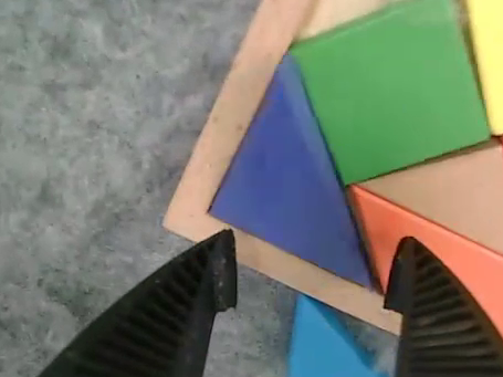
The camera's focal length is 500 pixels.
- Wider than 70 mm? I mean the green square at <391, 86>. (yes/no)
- No
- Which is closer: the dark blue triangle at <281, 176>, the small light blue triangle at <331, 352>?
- The dark blue triangle
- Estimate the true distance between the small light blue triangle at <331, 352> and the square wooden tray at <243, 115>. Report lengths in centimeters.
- 8.2 cm
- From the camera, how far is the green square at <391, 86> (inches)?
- 4.6 in
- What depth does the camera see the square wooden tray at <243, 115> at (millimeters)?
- 124 mm
